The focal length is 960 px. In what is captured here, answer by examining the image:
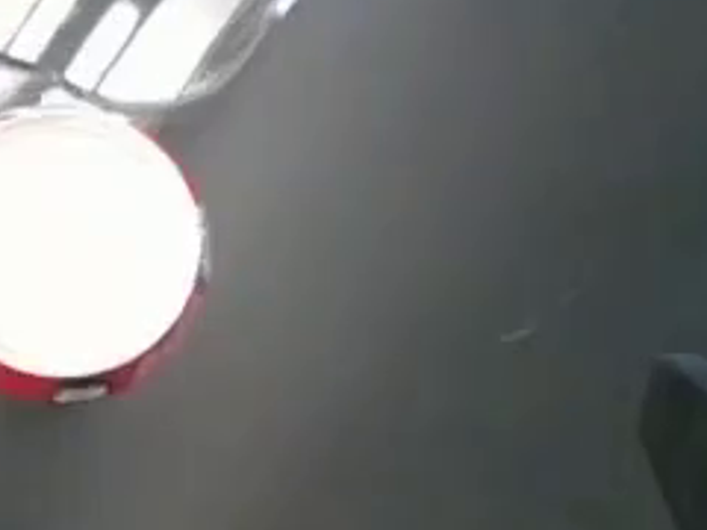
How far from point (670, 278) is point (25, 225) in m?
0.26

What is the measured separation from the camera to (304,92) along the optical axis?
1.085 ft

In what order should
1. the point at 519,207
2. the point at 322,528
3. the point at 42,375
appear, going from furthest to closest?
1. the point at 519,207
2. the point at 322,528
3. the point at 42,375

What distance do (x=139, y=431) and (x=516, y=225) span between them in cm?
15.2

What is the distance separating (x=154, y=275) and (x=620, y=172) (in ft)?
0.76

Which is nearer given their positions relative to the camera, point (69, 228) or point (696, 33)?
point (69, 228)

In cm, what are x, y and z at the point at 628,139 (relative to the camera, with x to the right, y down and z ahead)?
(10.2, -4.7, 37.2)

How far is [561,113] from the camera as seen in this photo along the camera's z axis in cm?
36.4

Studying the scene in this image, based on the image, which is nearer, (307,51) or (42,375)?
(42,375)

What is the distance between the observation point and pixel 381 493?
32.7 centimetres

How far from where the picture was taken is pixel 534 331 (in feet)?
1.15

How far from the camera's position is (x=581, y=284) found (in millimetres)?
360

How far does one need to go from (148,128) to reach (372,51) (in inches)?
3.39

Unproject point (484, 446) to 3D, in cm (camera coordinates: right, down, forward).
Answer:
(4.4, 6.3, 34.1)

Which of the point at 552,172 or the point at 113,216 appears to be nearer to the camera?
the point at 113,216

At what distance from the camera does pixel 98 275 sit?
18.6cm

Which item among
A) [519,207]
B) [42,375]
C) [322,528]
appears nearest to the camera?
[42,375]

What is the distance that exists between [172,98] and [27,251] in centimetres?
14.1

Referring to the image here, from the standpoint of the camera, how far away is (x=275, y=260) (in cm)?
32.2

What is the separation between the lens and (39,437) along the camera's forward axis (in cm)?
29.1

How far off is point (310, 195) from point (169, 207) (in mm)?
140

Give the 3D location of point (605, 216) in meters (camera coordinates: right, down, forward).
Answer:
(0.091, -0.018, 0.366)

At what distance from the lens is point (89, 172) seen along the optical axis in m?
0.19
